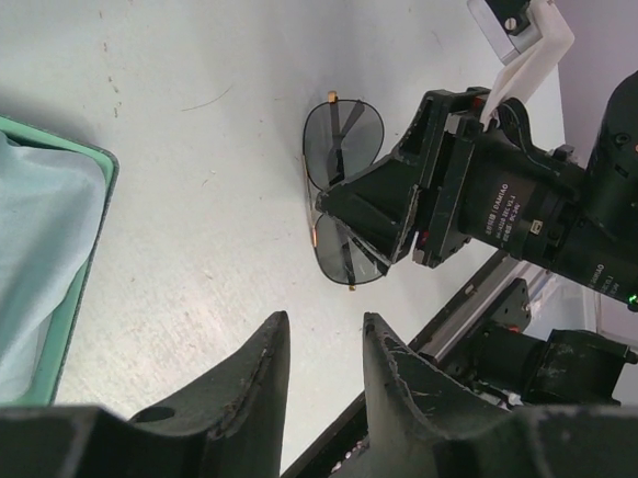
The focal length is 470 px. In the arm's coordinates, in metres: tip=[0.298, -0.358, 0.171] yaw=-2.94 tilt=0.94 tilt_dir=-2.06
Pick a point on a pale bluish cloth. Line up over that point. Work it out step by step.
Pale bluish cloth: pixel (29, 191)
Where the gripper would land: (142, 254)
Offset right in the image ≈ -0.052 m
Offset up in the image ≈ 0.038 m
Image right, in the arm's axes = (cos(yaw), sin(yaw)) = (cos(-2.94), sin(-2.94)) = (-0.980, -0.200)
Image up, in the arm's axes = (-sin(yaw), cos(yaw)) = (0.200, -0.980)
Move = offset right × image right + offset up × image up = -0.052 × (-0.980, -0.200) + 0.038 × (0.200, -0.980) = (0.059, -0.027) m
New position = tip + move = (0.298, -0.358) + (0.059, -0.027) = (0.357, -0.385) m
Distance to move = √(0.059² + (-0.027)²) = 0.065 m
Lined up before the move (within 0.02 m)? 0.065 ≥ 0.02, so no
